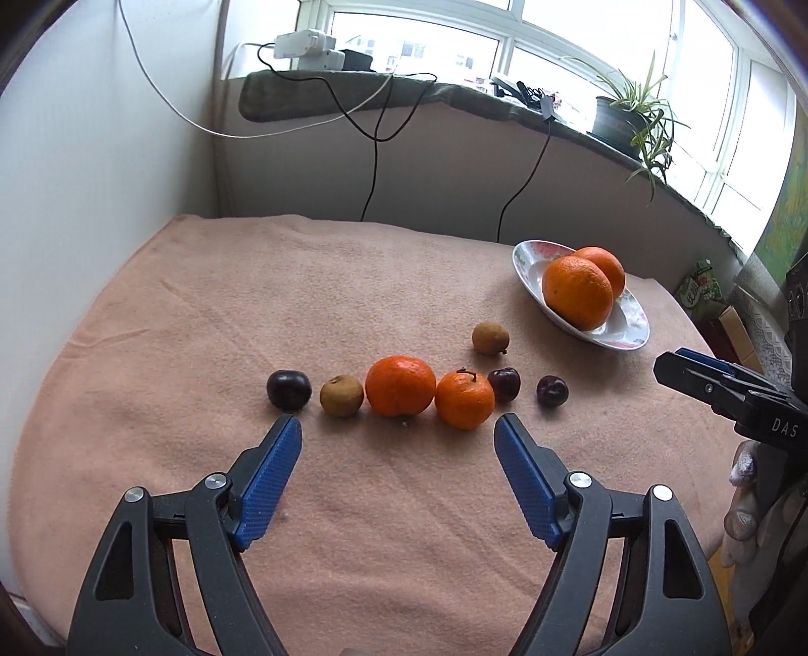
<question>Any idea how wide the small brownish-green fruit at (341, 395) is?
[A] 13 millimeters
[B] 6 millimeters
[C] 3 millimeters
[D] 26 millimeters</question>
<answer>D</answer>
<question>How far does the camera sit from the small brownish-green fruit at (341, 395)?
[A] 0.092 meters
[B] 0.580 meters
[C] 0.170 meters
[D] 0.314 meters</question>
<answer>C</answer>
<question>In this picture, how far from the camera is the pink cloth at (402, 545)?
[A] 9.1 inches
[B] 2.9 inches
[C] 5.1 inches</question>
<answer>C</answer>
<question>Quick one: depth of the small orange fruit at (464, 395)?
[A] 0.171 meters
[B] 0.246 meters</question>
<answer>A</answer>
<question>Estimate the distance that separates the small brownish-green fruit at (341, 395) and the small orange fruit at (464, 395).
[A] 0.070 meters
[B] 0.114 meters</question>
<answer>A</answer>
